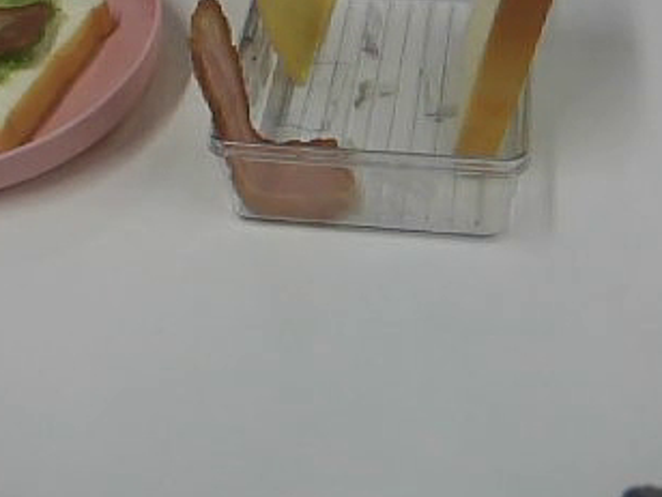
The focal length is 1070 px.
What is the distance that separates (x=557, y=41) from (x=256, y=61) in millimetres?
159

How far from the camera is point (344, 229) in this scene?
0.478 m

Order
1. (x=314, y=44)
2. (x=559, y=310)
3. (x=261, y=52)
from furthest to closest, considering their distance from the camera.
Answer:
(x=314, y=44) > (x=261, y=52) > (x=559, y=310)

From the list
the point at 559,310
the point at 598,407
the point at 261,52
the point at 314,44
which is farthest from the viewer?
the point at 314,44

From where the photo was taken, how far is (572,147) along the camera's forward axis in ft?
1.670

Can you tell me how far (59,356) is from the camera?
0.435m

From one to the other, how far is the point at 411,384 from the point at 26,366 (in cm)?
15.6

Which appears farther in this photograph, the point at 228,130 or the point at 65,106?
the point at 65,106

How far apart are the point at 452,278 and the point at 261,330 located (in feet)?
0.277

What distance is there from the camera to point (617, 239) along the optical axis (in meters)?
0.469

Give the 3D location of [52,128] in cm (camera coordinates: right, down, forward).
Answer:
(-13.6, -5.9, 52.1)

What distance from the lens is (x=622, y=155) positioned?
504 mm

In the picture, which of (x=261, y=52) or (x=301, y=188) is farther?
(x=261, y=52)

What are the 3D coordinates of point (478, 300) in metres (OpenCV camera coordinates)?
(0.061, 0.022, 0.448)

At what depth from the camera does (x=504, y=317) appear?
0.442m

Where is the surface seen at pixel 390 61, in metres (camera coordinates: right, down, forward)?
(0.030, -0.095, 0.557)

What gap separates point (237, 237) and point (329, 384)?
9.1 centimetres

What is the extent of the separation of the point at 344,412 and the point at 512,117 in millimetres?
153

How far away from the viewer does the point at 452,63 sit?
55.4cm

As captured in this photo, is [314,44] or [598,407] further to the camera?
[314,44]

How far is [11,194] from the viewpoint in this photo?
499mm

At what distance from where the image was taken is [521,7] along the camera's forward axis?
433mm

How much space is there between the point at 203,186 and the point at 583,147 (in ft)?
0.583
